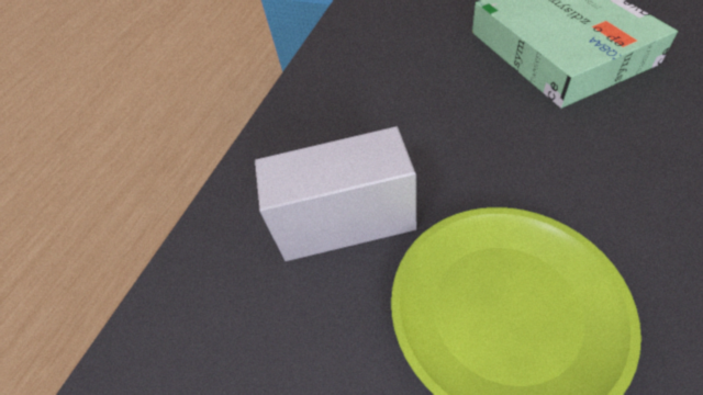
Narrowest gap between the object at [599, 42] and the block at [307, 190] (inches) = 5.7
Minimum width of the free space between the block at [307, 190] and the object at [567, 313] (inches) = 0.4
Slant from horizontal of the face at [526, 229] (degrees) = 26
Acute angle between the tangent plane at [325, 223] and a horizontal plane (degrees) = 90
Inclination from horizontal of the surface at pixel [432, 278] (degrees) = 22
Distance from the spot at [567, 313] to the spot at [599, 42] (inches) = 8.5
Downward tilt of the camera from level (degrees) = 53
